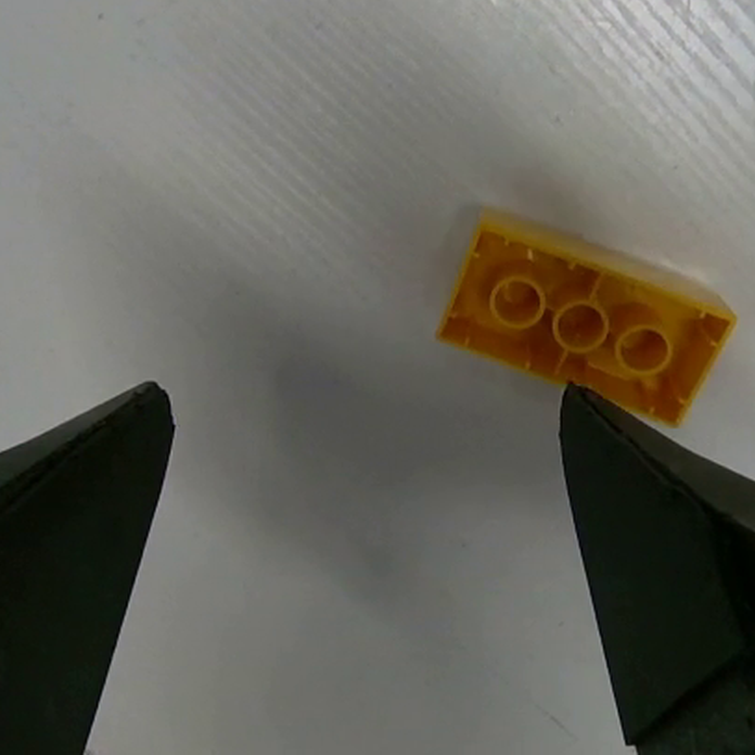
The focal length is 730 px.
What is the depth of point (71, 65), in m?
0.196
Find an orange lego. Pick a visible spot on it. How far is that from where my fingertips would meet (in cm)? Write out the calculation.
Where the fingertips would meet: at (364, 401), depth ≈ 14.9 cm
Orange lego: at (553, 305), depth ≈ 17.7 cm
Forward = object depth - fingertip depth = 17.7 - 14.9 = 2.8 cm
Right of the fingertips ≈ 4.5 cm
Down from the fingertips ≈ -2.0 cm
Straight-line distance = √(forward² + right² + down²) = √(2.8² + 4.5² + (-2.0)²) = 5.7 cm
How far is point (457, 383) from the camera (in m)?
0.208
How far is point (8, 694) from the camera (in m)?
0.088
